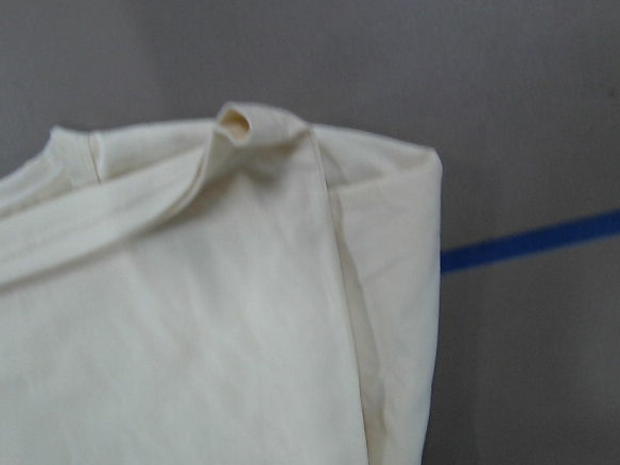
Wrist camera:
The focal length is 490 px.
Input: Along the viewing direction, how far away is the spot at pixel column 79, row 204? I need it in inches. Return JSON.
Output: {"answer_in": 10.4}
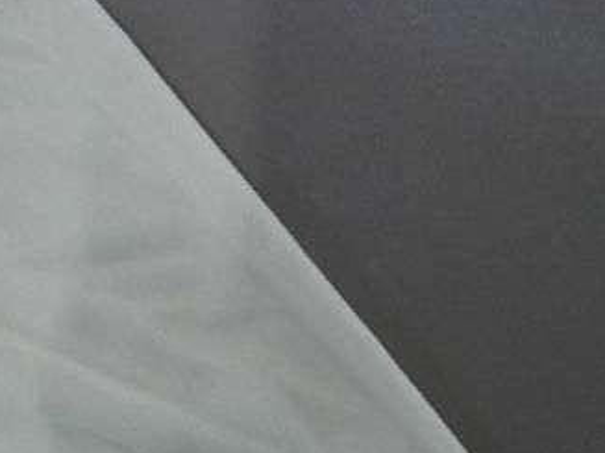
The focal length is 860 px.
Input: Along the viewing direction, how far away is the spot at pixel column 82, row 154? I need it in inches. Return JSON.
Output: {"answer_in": 7.7}
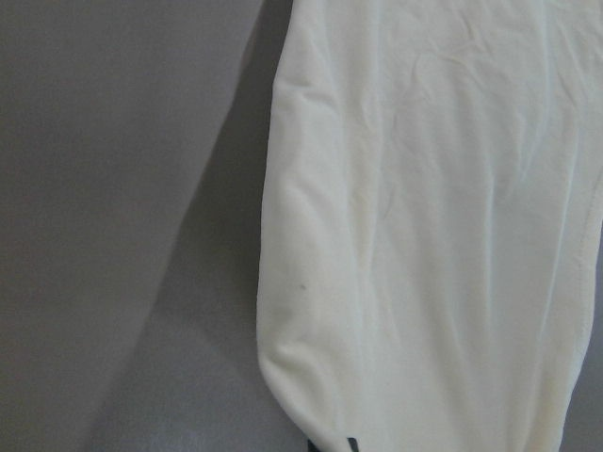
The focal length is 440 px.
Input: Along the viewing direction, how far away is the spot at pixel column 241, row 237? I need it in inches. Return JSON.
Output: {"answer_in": 8.3}
